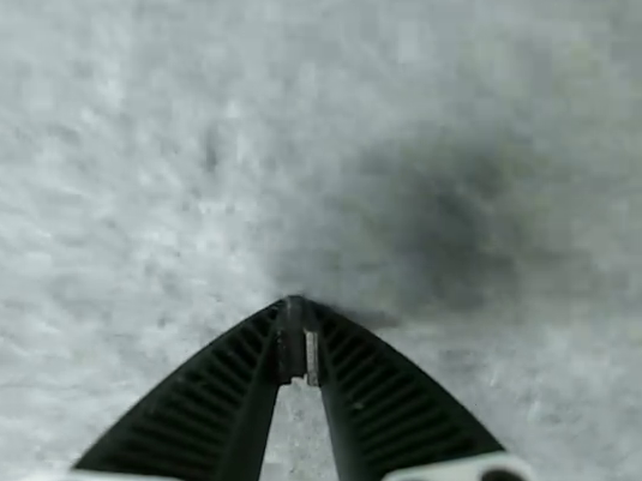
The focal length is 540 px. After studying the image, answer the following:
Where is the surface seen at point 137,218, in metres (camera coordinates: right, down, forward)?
(-0.040, -0.005, 0.119)

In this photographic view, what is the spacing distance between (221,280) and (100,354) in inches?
1.54

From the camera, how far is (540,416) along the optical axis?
14.9 cm

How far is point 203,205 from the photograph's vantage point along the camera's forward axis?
11.8 centimetres

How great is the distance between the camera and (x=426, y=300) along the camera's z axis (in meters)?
0.130

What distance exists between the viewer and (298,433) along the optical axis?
15.3cm

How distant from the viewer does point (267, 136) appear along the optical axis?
0.358ft

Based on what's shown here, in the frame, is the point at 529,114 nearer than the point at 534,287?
Yes

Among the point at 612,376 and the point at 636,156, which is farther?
the point at 612,376

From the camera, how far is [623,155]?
10.9 cm

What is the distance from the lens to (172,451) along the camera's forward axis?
84mm

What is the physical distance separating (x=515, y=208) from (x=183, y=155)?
7.1 cm

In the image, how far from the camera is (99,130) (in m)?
0.109

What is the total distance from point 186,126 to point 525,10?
66 mm

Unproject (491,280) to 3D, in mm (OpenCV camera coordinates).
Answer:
(39, 9, 126)

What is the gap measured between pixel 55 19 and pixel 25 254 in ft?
0.174

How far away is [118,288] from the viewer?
0.129m

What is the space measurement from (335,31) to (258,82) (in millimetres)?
18

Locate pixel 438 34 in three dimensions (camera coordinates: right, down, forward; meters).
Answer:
(0.021, -0.037, 0.096)

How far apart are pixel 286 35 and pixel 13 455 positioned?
141 millimetres
